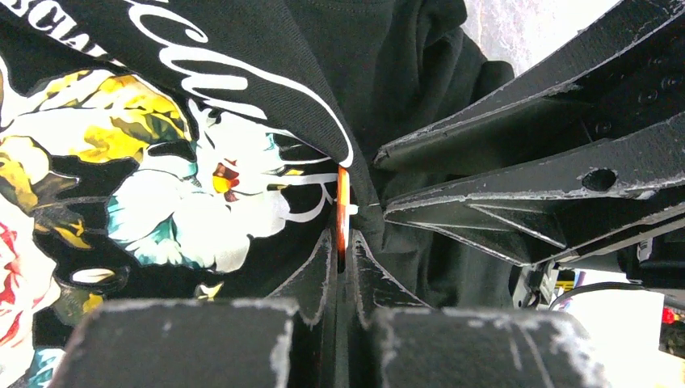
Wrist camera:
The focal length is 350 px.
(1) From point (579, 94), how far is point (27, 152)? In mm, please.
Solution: ~192 mm
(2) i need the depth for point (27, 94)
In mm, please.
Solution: ~106 mm
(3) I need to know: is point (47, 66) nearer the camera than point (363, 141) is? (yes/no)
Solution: yes
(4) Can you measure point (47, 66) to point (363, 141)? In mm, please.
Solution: ~131 mm
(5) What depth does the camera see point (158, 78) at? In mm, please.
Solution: ~119 mm
